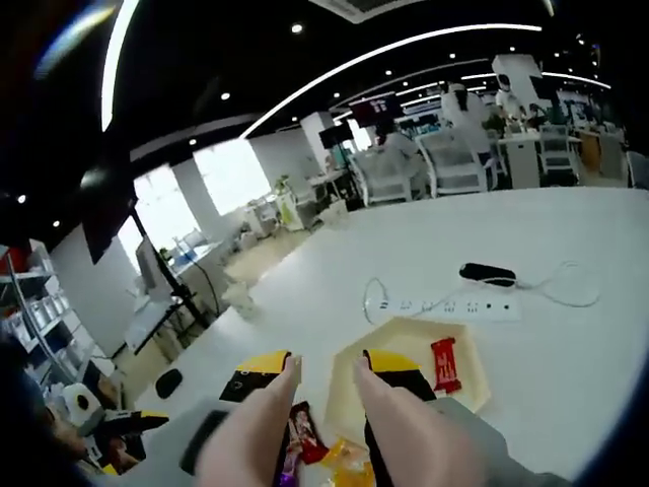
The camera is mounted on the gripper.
Give an estimate of the distance between the spot at pixel <481, 290> and the spot at pixel <336, 318>. (in millimeters) Answer: ~287 mm.
Give an estimate of the distance between the spot at pixel <263, 188> and the spot at pixel <355, 403>. (in millimeters) Answer: ~5643 mm.
Give an estimate of the distance between the spot at pixel <297, 171> and the spot at pixel <311, 272>. (in millimeters) Answer: ~5933 mm.
Verify: the spot at pixel <205, 252> has smaller depth from the camera than the spot at pixel <297, 171>. (Y/N) Answer: Y.
Which is farther from the spot the photo was taken from, the spot at pixel <263, 188> or the spot at pixel <311, 272>? Answer: The spot at pixel <263, 188>.
Give me the depth of the spot at pixel <355, 403>. (in millimeters) Answer: ~233 mm.
